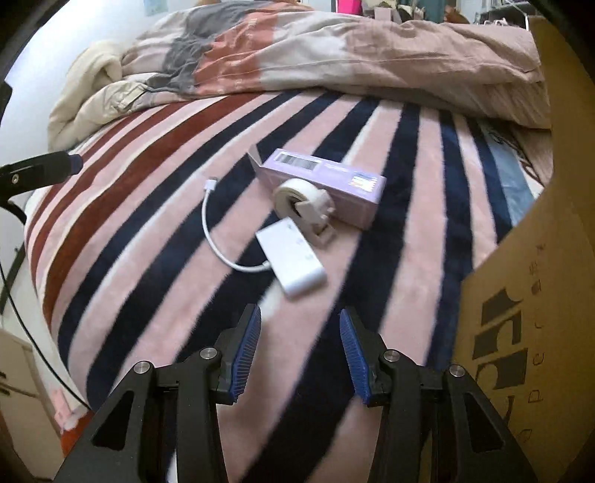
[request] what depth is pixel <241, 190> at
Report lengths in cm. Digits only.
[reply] 19.6
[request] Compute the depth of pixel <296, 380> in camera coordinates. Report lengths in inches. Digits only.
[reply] 4.4
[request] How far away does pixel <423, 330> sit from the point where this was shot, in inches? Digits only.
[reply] 4.8
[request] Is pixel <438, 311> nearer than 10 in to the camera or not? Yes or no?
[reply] Yes.
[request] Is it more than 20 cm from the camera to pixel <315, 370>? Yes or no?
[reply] No.
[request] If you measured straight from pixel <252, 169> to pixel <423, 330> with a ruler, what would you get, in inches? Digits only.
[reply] 7.9
